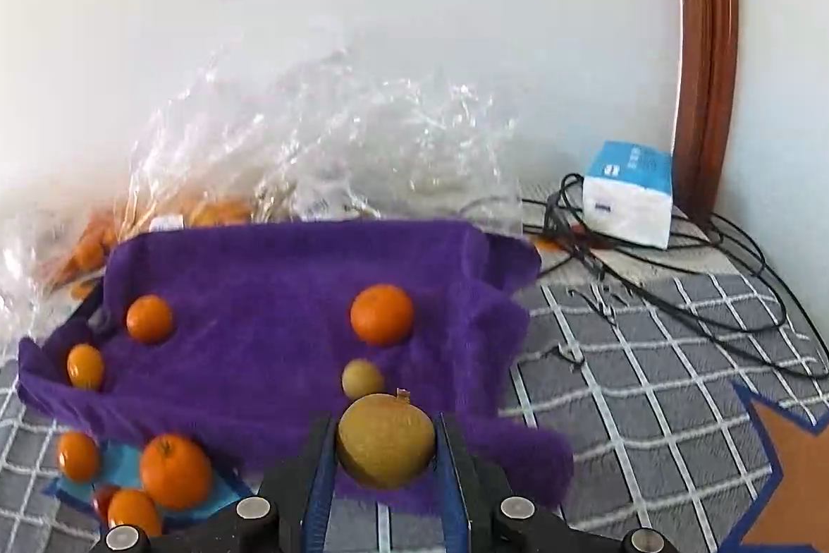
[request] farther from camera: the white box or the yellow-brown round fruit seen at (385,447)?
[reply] The white box.
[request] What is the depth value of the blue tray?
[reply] 228 mm.
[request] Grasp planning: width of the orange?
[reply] 42 mm.
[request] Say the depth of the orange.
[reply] 274 mm.
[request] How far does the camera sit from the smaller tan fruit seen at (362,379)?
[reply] 244 mm.
